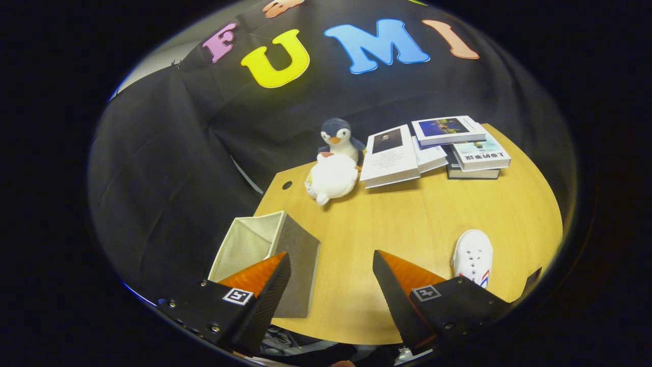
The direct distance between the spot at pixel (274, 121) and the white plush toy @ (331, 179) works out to 52 cm.
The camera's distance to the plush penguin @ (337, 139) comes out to 52 cm.
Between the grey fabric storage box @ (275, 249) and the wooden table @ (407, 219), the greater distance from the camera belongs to the wooden table.
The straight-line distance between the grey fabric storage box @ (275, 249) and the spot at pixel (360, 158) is 46 cm.
